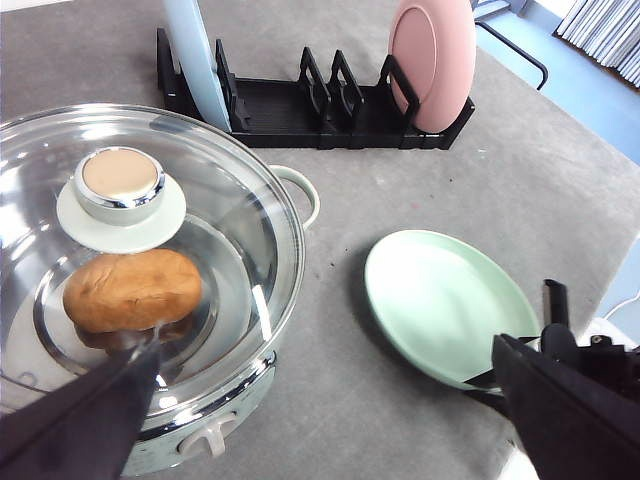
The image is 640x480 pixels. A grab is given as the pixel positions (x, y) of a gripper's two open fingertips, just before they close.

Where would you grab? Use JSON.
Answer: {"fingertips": [[356, 328], [401, 309]]}

